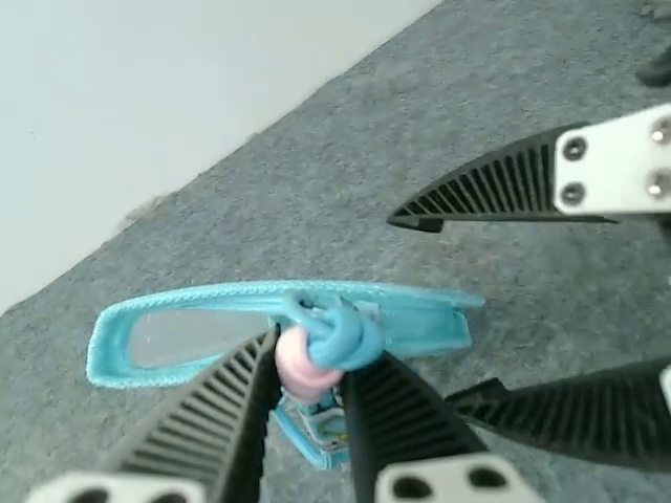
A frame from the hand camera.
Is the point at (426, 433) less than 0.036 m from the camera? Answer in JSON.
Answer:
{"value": false}
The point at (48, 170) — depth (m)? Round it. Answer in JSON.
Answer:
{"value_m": 0.40}
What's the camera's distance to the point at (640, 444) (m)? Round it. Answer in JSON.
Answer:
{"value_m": 0.11}
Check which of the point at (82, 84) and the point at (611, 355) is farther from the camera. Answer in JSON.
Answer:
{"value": "point at (82, 84)"}
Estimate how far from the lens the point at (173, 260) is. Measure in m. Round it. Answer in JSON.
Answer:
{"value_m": 0.41}
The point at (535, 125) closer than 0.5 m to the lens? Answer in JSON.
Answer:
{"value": true}
